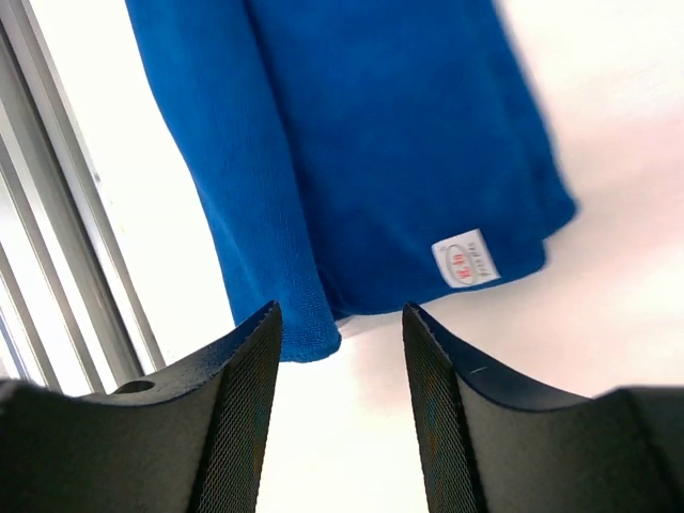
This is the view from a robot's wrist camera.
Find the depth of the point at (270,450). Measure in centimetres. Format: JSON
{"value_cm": 26}
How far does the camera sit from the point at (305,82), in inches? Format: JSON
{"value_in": 9}
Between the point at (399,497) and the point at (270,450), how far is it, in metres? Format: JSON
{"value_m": 0.08}
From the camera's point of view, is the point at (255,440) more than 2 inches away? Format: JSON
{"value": true}
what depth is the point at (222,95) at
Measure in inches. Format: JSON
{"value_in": 8}
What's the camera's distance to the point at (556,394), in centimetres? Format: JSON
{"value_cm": 7}
